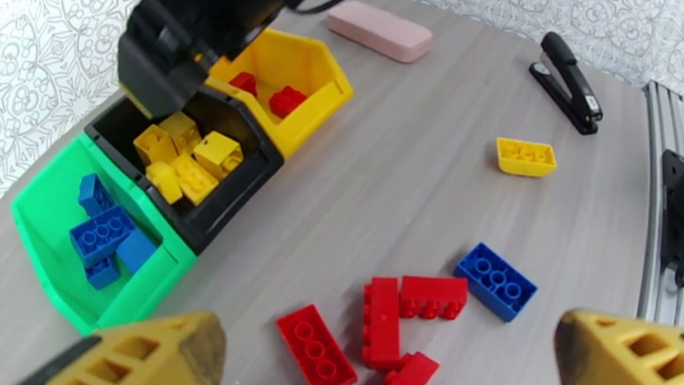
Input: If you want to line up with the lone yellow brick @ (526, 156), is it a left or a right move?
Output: right
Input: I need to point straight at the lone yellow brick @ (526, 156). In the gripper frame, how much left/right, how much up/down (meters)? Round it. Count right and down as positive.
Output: (0.15, 0.09)
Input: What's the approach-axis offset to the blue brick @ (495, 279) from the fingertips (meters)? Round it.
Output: 0.15
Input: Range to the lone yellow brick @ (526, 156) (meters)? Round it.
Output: 0.38
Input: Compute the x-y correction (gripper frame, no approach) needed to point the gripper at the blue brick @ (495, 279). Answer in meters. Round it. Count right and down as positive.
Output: (0.09, 0.13)
